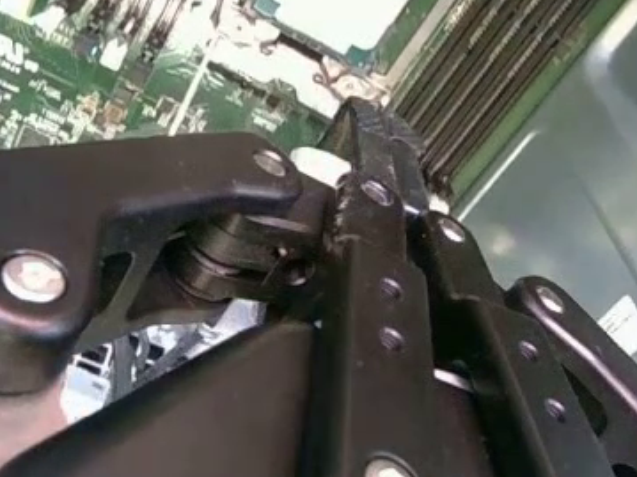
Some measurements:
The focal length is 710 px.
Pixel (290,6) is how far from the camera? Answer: about 23.6 centimeters
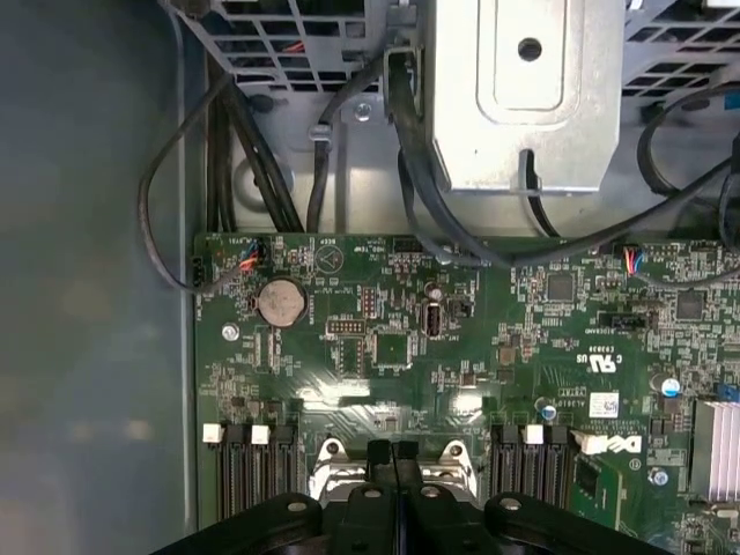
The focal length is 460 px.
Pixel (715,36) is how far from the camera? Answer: about 14.5 centimeters
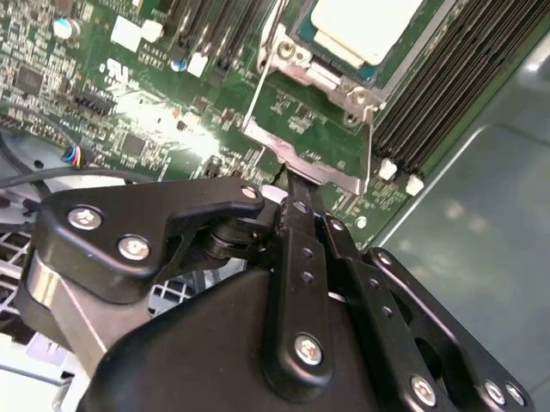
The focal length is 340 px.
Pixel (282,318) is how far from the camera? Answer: about 6.6 centimeters
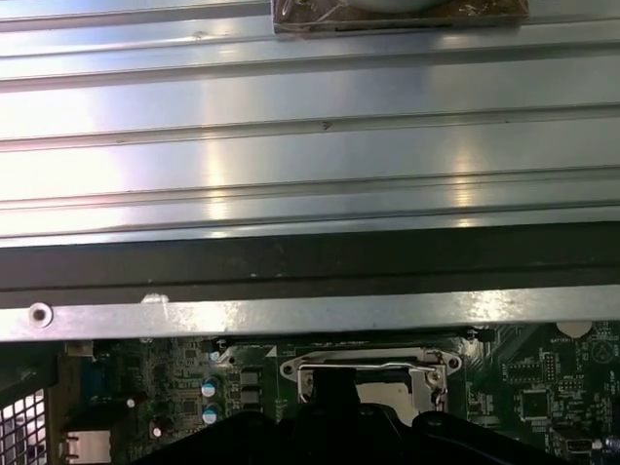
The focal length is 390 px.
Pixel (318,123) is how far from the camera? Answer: about 25.3 centimeters
